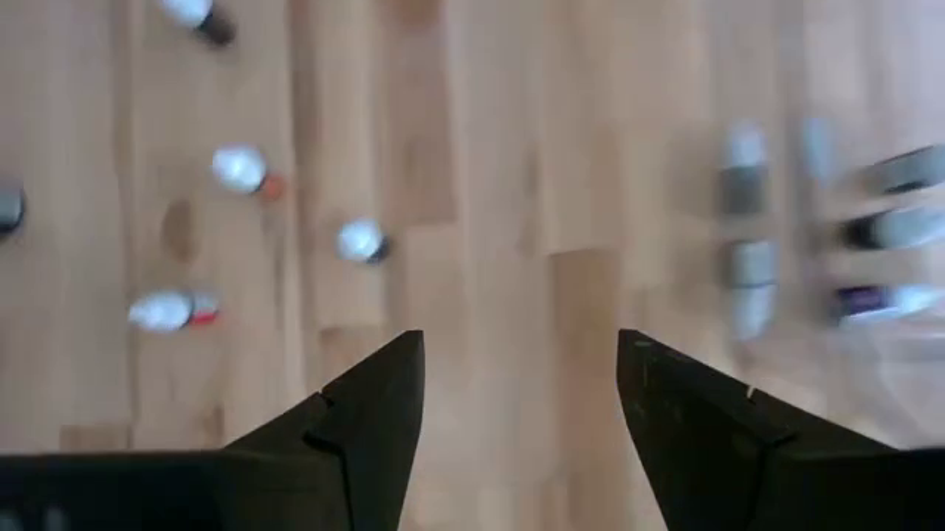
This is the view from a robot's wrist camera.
Sideways distance, fingertips to the small white-capped bottle at (169,310)? [centimetres] Number only. Positive means right.
-15
How far must the end effector move forward until its tips are level with the small white-capped bottle at (169,310)? [centimetres] Number only.
10
